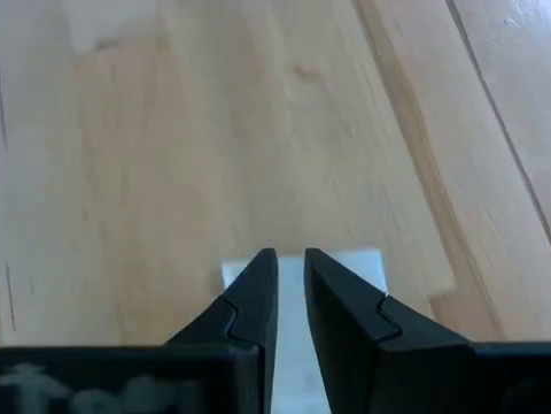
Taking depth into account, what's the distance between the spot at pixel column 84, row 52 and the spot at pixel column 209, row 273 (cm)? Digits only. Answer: 11.5
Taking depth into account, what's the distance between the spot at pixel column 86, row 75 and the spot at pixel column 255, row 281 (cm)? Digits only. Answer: 13.6
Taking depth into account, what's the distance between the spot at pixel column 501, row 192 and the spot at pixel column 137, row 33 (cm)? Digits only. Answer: 17.5
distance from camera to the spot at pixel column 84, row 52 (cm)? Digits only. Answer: 16.5
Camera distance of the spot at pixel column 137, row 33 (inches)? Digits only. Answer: 6.6
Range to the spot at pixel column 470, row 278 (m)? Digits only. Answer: 0.152
